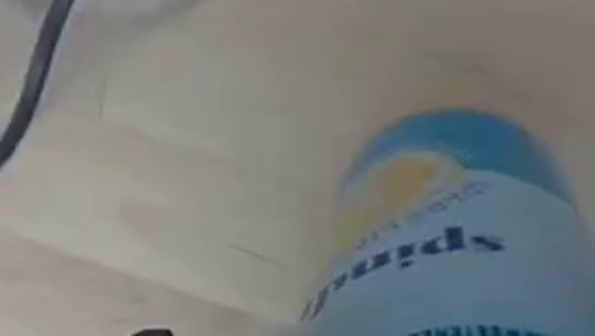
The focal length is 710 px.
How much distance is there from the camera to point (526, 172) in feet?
0.513

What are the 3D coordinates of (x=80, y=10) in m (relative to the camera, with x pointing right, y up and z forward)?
(-0.058, 0.042, 0.204)

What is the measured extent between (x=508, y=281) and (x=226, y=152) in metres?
0.122

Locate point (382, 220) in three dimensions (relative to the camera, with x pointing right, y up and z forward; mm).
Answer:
(16, -10, 130)

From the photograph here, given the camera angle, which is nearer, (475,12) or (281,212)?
(475,12)

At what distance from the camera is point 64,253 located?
0.229 m

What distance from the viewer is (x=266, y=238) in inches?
8.49

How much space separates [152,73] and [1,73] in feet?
0.145

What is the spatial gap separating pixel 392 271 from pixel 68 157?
0.450 feet

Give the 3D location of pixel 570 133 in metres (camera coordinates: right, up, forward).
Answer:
(0.075, 0.010, 0.190)

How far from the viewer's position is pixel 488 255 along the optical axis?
0.107 metres

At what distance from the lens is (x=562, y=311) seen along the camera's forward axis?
0.319 ft

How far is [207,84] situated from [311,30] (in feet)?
0.109

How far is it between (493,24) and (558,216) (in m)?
0.072

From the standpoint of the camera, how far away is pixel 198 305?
22.7 centimetres

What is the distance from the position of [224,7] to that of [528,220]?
11.0 centimetres

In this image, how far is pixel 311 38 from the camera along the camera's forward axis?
196 mm

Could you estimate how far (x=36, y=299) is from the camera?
0.236 metres

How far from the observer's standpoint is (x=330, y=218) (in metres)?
0.210

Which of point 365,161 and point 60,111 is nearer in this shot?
point 365,161

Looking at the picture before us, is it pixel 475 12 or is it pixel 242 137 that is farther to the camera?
pixel 242 137
